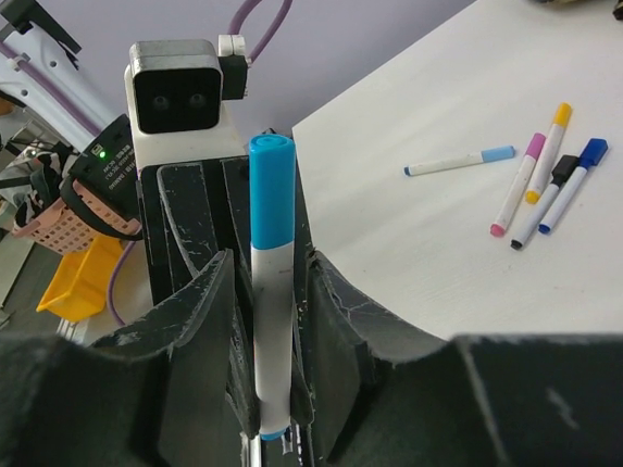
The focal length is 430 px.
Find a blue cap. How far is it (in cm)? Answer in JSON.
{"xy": [597, 147], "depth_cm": 38.0}
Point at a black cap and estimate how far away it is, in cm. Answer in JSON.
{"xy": [569, 163], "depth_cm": 38.6}
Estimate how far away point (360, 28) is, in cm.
72.1
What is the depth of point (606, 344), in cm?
3.5
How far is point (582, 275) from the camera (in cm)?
33.4
